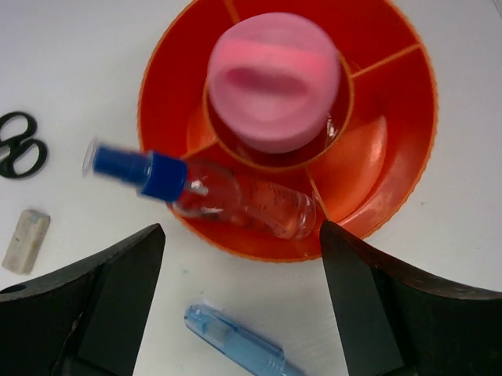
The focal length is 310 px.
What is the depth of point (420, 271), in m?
0.087
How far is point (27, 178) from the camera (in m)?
0.272
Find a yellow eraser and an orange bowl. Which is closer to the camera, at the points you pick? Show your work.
Yellow eraser: pixel (34, 222), depth ≈ 26.3 cm
Orange bowl: pixel (365, 175), depth ≈ 21.9 cm
Comparison: 21.9 < 26.3
Answer: orange bowl
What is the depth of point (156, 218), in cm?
25.5
